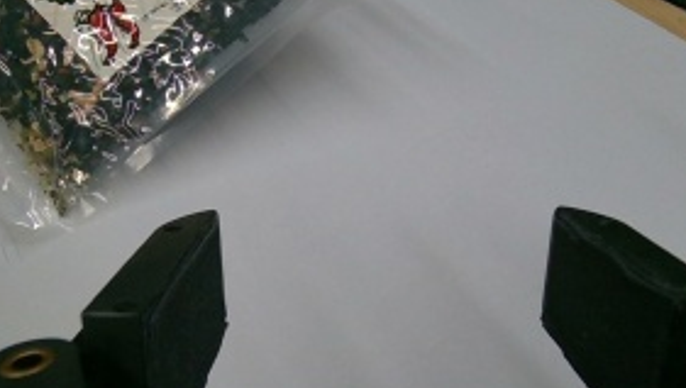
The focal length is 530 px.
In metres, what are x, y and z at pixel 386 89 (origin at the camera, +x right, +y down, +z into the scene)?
(0.028, -0.066, 0.338)

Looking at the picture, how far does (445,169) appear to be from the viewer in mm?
295

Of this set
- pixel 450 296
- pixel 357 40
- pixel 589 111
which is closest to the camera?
pixel 450 296

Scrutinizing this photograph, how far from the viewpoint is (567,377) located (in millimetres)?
220

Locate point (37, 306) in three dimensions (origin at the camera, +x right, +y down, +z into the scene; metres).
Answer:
(-0.135, 0.050, 0.233)

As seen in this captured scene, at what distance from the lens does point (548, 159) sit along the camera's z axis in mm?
303

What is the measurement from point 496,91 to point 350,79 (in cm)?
9.4

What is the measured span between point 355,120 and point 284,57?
7.4 centimetres

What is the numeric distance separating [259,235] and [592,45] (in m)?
0.278

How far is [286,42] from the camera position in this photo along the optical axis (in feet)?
1.158

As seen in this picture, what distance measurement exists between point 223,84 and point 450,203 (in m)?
0.161

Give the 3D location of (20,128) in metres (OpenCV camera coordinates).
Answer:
(-0.173, -0.035, 0.284)

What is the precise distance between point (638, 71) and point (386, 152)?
19.5cm

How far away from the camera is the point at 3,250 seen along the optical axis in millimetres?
250

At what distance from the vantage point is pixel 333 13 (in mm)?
387

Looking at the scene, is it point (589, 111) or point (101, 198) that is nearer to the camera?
point (101, 198)

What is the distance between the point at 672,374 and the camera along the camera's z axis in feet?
0.225

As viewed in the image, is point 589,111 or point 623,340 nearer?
point 623,340

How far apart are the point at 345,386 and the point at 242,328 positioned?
5.1cm

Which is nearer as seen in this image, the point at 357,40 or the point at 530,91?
the point at 530,91

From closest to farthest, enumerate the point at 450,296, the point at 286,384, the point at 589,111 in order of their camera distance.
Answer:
the point at 286,384, the point at 450,296, the point at 589,111

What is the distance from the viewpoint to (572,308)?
0.090m

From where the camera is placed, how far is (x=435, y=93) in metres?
0.337
